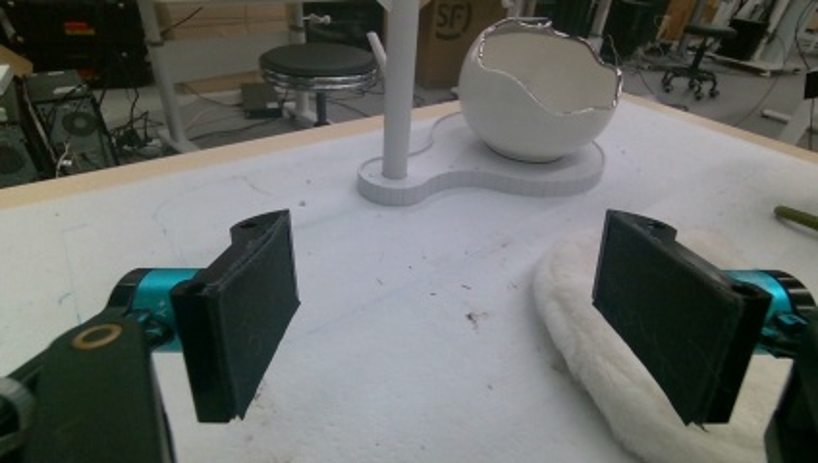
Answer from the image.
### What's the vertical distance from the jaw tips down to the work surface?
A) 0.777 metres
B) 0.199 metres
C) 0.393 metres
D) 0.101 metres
D

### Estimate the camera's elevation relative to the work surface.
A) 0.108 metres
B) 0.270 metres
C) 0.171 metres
C

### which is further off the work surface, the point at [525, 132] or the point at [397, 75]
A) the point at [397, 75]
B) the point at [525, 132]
A

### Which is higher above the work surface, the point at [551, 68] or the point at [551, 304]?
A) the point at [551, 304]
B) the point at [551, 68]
B

